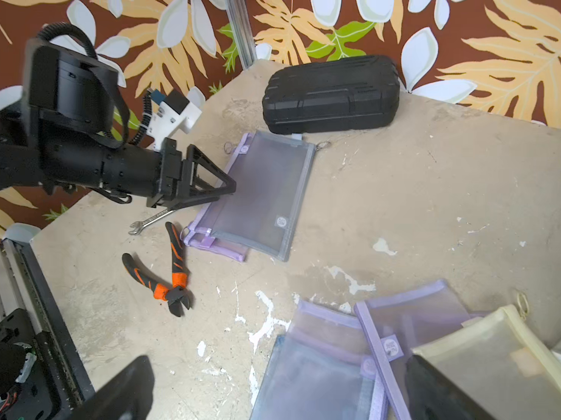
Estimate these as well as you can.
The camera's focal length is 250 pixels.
Pointing the fingers straight at the blue-grey pouch at (309, 396) calls for a shift of 3 centimeters right and 17 centimeters down.
The separation between the fingertips and the grey pouch at (266, 196) measures 36 centimeters.
The axial distance from the jaws to the blue-grey pouch at (309, 396) is 10 centimeters.
For the fingertips to be even with the small wrench at (147, 223), the arm must advance 35 centimeters.
Measured left/right from the fingertips, the small wrench at (147, 223) sits 24 centimeters left.
